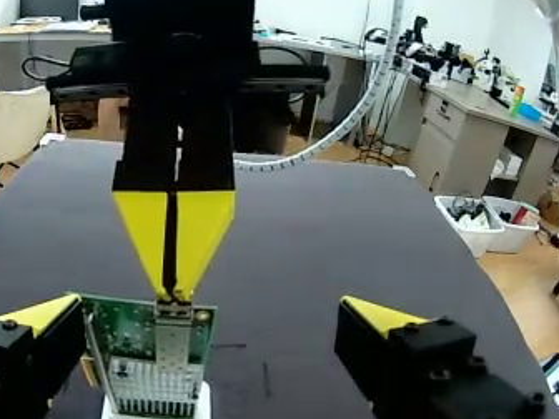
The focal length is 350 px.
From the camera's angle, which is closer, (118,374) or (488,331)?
(118,374)

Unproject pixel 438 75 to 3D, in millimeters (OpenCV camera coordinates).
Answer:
(991, -757, 1846)

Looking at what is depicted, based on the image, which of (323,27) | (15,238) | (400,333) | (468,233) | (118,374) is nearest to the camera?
(400,333)

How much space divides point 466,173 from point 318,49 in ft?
4.19

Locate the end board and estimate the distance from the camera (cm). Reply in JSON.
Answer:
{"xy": [148, 376], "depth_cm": 16.7}

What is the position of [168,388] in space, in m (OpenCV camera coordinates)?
(-0.059, 0.106, 0.178)

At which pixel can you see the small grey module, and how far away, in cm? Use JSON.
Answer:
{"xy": [180, 316], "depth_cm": 13.9}

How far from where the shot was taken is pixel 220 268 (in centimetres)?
36.8

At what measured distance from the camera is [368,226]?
1.607 ft

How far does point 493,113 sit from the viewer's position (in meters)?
1.66

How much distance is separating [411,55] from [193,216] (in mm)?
2129

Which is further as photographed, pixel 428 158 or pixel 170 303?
pixel 428 158

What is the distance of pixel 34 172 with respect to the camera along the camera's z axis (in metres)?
0.42

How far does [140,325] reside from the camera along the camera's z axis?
14.2 cm

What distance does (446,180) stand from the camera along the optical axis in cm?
183.2

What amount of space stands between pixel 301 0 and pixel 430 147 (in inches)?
62.26

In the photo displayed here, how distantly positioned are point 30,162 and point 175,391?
17.82 inches

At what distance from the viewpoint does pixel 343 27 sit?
261.7 centimetres

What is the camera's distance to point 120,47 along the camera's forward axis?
137 mm
